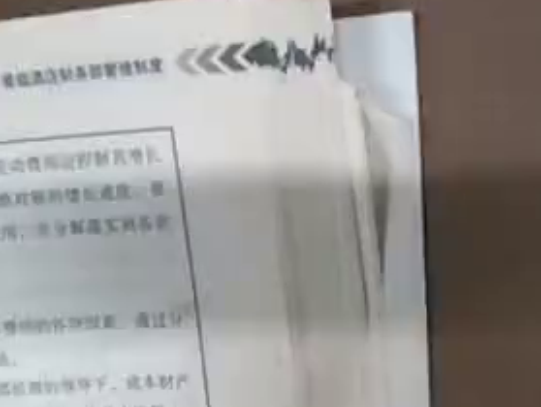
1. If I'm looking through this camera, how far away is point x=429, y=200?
approximately 146 millimeters
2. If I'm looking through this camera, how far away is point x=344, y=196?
approximately 142 millimeters
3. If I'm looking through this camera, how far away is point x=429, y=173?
approximately 145 millimeters
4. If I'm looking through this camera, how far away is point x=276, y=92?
approximately 143 millimeters
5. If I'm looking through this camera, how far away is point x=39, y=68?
approximately 153 millimeters
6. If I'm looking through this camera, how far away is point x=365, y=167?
approximately 141 millimeters
